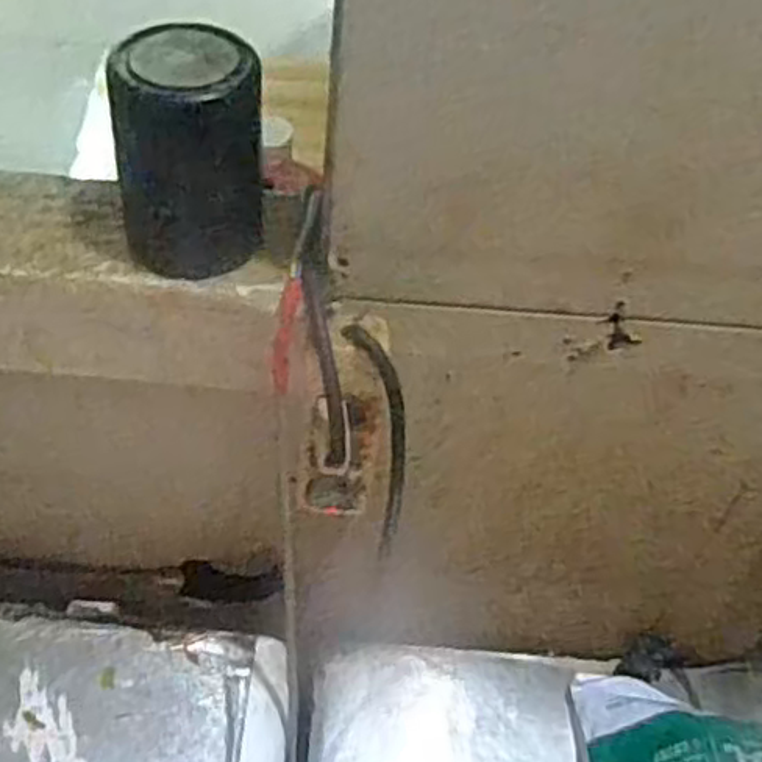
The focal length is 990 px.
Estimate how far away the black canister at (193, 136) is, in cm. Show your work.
Edge pixels: (184, 22), (187, 282)
Physical size ≈ 15.4 cm
Size in the image = √((187 - 184)² + (282 - 22)²) = 260 px
Distance = focal length · physical size / size in the image = 990 · 15.4 / 260 = 58.6 cm
